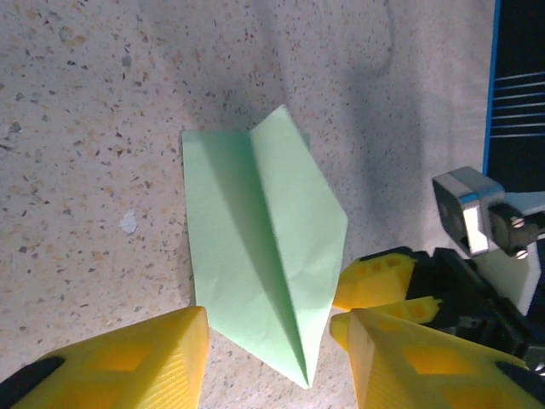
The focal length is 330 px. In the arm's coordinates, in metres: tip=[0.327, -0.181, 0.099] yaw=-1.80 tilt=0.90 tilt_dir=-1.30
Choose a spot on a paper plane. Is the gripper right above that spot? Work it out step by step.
Paper plane: at (265, 256)
Spot straight below the gripper: (136, 266)
Gap right in the image ≈ 0.084 m
Gap up in the image ≈ -0.010 m (measured in the arm's xy plane; from this camera angle, the point appears above the landing spot)
Image right, in the arm's axes = (cos(yaw), sin(yaw)) = (cos(-1.80), sin(-1.80)) = (-0.227, -0.974)
Image up, in the arm's axes = (-sin(yaw), cos(yaw)) = (0.974, -0.227)
Move = gap right × image right + gap up × image up = 0.084 × (-0.227, -0.974) + (-0.010) × (0.974, -0.227) = (-0.029, -0.080) m
Goal = tip + move = (0.327, -0.181) + (-0.029, -0.080) = (0.298, -0.261) m
Length of the move = √((-0.029)² + (-0.080)²) = 0.085 m
Lined up (within 0.02 m)? 0.085 ≥ 0.02, so no
